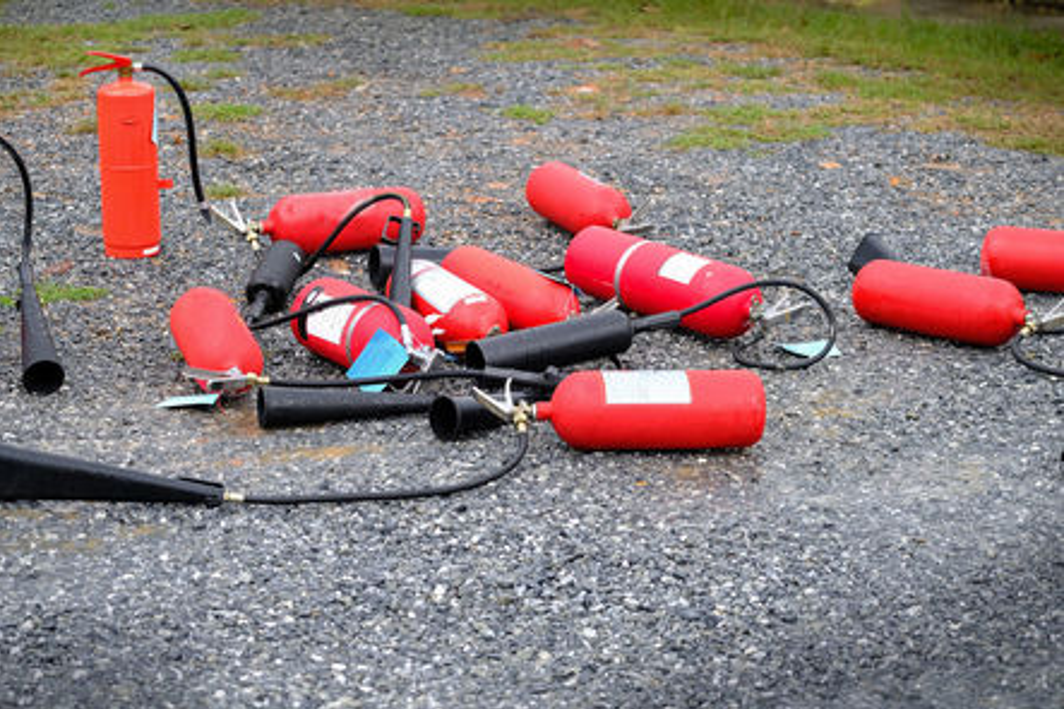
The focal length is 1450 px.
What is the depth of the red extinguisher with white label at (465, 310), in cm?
474.6
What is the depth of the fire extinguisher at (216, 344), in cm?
446.9
